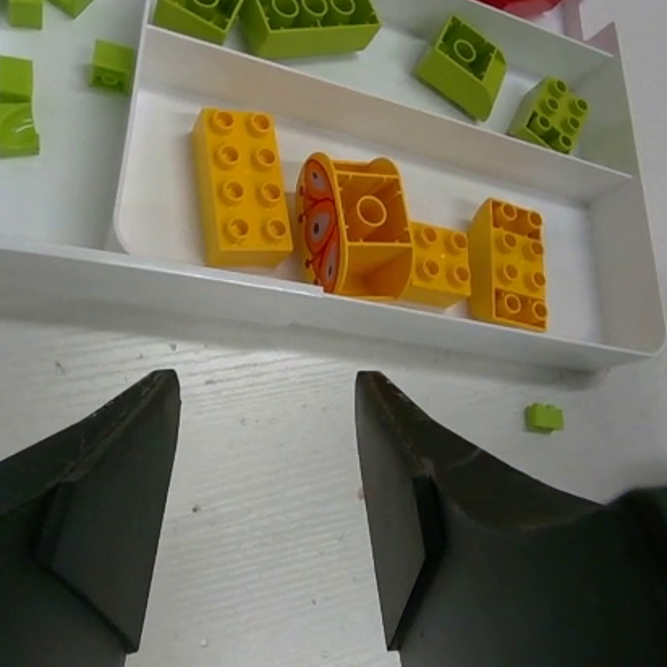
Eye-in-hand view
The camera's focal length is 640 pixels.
Prompt: If I stand where the camera is, which way do I move my hand to go from the glossy lime green brick at pixel (463, 67) to the small square studded green brick at pixel (114, 59), left or right?
(a) right (b) left
Response: (b) left

Prompt: Would a small pan to the left move the glossy lime green brick at pixel (463, 67) closer to the edge of the picture?
(a) yes (b) no
Response: (a) yes

Prompt: If one sentence says the smooth white tray at pixel (93, 217) is not left of centre and another says the smooth white tray at pixel (93, 217) is not right of centre, which sentence is wrong, the second or the first?
(a) the second (b) the first
Response: (b) the first

Prompt: For someone facing the lens head-on, which arm, right or left, would have to reach across their body to touch the small square studded green brick at pixel (114, 59)?
(a) right (b) left
Response: (b) left

